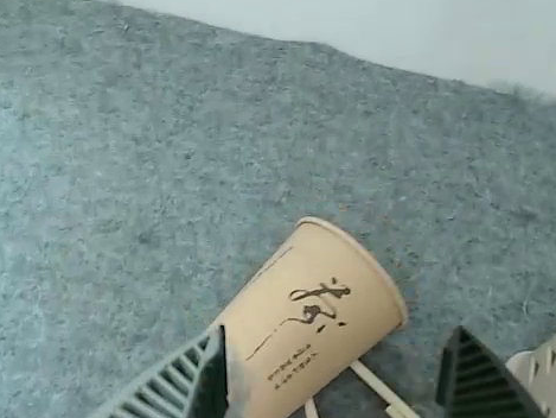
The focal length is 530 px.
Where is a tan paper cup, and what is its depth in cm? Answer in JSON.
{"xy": [320, 303], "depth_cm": 22.7}
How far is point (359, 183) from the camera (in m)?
0.323
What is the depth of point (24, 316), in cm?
28.0
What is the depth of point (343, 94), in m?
0.358
